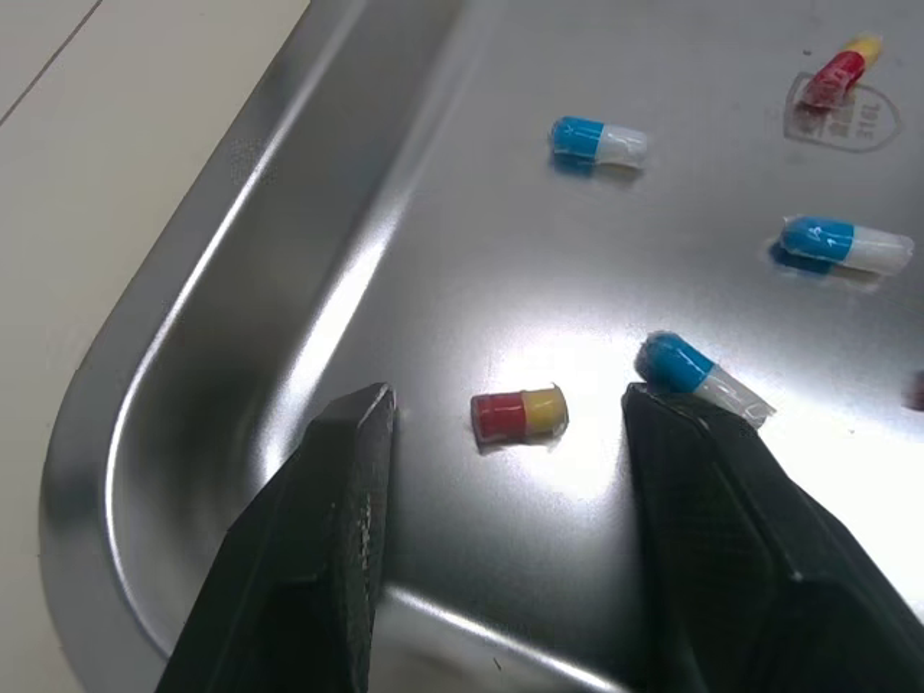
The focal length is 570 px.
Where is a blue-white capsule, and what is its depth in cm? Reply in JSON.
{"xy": [669, 361], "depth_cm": 10.2}
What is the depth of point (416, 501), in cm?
10.0
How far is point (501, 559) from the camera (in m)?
0.095
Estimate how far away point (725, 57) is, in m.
0.134
